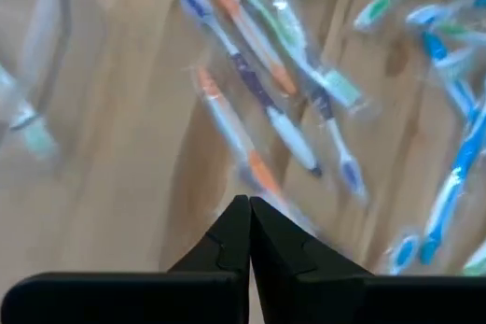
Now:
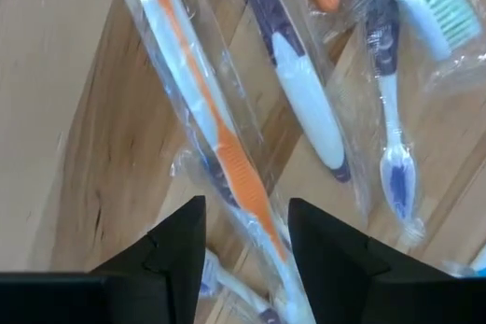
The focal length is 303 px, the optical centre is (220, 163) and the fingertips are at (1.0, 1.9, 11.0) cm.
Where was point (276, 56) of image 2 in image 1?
[269, 116]
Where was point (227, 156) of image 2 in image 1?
[254, 165]
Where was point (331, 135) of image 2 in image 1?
[305, 152]
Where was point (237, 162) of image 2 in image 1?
[260, 168]
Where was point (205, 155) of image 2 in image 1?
[243, 165]
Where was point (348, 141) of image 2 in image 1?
[316, 155]
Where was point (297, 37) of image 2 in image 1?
[278, 107]
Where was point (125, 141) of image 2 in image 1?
[203, 164]
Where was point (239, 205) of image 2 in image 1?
[266, 191]
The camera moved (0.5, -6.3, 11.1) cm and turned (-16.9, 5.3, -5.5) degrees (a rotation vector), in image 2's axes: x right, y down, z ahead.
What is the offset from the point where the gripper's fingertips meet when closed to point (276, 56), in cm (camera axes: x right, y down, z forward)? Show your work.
In image 1: (269, 116)
Lens distortion: small
With the camera's turn undone = (269, 116) rotated by (16.9, -5.3, 5.5) degrees = (253, 23)
Parallax in y = 23 - 56 = -33 px
Pixels from centre = 23 - 163 = -140 px
Depth = (focal length * move down - pixels from centre * move ahead) / parallax = (303 * (-6.3) - (-140) * 11.1) / (-33) = (-1908.9 - (-1554)) / (-33) = -354.9 / (-33) = 10.8 cm
Right of the camera = (x - centre x) * depth / focal length = (276 - 220) * 10.8 / 303 = 2.0 cm
Down from the camera = (y - centre y) * depth / focal length = (56 - 163) * 10.8 / 303 = -3.8 cm
From the fingertips = (right, down, depth) - fingertips = (2.0, -3.8, 10.8) - (1.0, 1.9, 11.0) = (1.0, -5.7, -0.2) cm
Between the fingers? no
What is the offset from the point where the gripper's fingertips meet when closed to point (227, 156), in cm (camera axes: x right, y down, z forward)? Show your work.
In image 1: (254, 165)
Lens distortion: small
With the camera's turn undone = (254, 165) rotated by (16.9, -5.3, 5.5) degrees = (231, 76)
Parallax in y = 76 - 156 = -80 px
Pixels from centre = 76 - 163 = -87 px
Depth = (focal length * move down - pixels from centre * move ahead) / parallax = (303 * (-6.3) - (-87) * 11.1) / (-80) = (-1908.9 - (-965.7)) / (-80) = -943.2 / (-80) = 11.8 cm
Right of the camera = (x - centre x) * depth / focal length = (227 - 220) * 11.8 / 303 = 0.3 cm
Down from the camera = (y - centre y) * depth / focal length = (156 - 163) * 11.8 / 303 = -0.3 cm
From the fingertips = (right, down, depth) - fingertips = (0.3, -0.3, 11.8) - (1.0, 1.9, 11.0) = (-0.7, -2.2, 0.8) cm
Between the fingers? no
